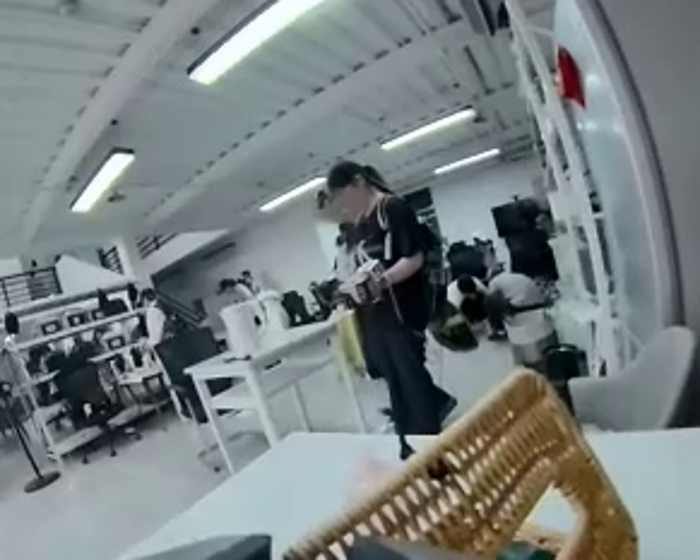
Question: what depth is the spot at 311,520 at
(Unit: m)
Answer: 0.401 m

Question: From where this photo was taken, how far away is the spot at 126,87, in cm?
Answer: 218.0 cm

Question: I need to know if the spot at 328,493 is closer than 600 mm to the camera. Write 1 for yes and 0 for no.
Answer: 1

